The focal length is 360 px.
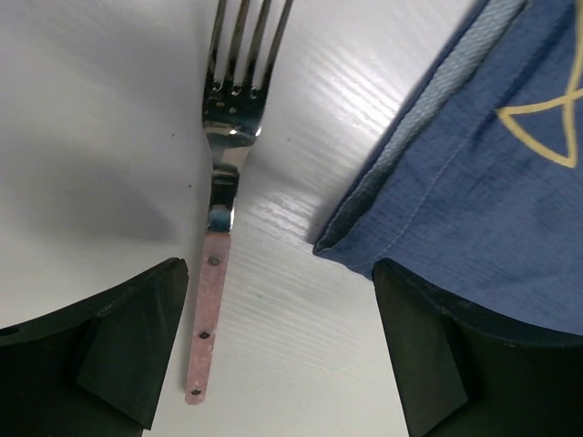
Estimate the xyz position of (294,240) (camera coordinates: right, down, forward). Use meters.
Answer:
(0.000, 0.008, 0.167)

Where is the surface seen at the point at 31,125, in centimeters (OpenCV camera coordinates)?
(-8.7, -3.3, 11.7)

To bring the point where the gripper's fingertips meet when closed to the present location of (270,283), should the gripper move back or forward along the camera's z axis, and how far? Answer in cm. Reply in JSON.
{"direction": "forward", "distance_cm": 2.5}

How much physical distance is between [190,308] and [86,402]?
0.094 metres

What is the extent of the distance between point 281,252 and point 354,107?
7.2 centimetres

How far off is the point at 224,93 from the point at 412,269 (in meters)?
0.126

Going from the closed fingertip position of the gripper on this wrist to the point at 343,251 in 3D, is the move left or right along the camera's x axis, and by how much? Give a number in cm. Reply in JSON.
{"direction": "right", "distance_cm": 2.9}

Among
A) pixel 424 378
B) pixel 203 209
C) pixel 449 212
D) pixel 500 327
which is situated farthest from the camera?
pixel 449 212

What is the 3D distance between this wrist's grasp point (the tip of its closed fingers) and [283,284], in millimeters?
31

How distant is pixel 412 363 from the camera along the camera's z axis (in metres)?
0.105

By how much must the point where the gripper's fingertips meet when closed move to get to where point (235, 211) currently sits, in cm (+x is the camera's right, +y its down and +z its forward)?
(-1.9, -2.1, 0.4)

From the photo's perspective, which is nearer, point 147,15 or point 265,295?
point 147,15

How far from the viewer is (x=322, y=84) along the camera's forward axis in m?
0.137

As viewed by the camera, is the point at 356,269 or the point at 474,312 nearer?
the point at 474,312

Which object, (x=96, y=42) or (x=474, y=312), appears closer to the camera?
(x=474, y=312)

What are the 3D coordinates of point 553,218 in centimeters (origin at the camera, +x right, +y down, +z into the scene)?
(14.2, -0.3, 19.4)

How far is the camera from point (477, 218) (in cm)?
17.9

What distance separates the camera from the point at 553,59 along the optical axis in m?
0.147

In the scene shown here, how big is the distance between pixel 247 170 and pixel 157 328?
69mm

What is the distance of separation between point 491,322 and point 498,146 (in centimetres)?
11.2

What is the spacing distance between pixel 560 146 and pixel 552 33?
5.2 cm

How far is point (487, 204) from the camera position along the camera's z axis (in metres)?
0.176

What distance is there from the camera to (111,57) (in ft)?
0.375

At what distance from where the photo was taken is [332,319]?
0.198m

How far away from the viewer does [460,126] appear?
153 mm

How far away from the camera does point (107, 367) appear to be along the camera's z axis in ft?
0.289

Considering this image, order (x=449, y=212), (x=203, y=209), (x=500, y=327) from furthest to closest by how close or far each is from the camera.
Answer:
1. (x=449, y=212)
2. (x=203, y=209)
3. (x=500, y=327)
